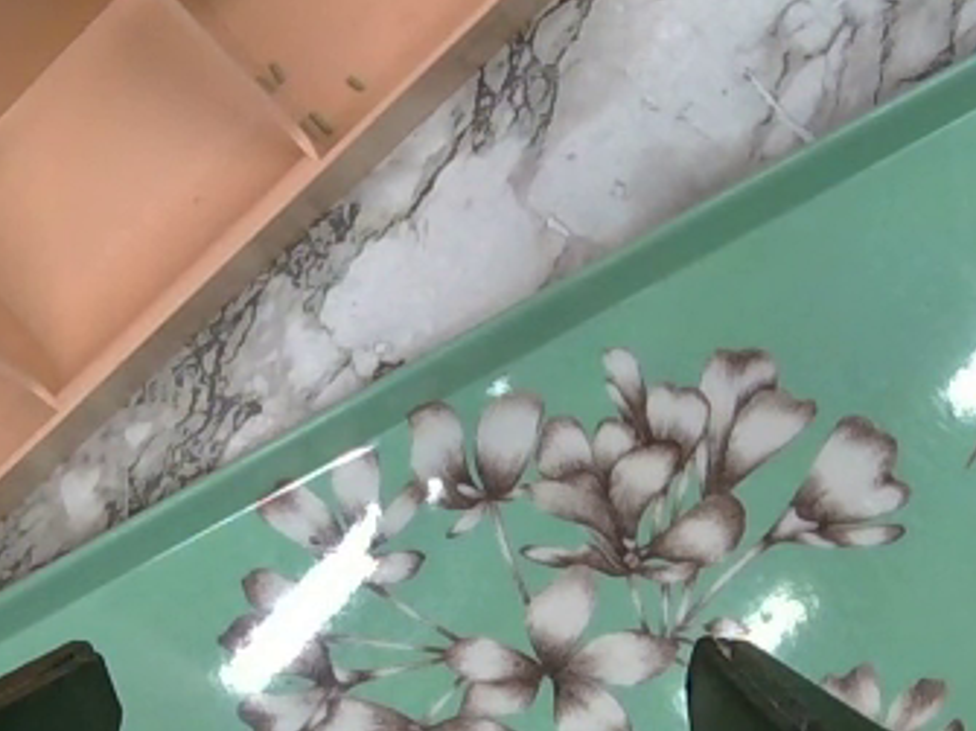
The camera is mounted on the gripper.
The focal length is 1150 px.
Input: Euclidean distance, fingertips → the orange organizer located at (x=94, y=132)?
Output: 16.9 centimeters
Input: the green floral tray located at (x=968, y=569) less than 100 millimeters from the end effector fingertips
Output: no
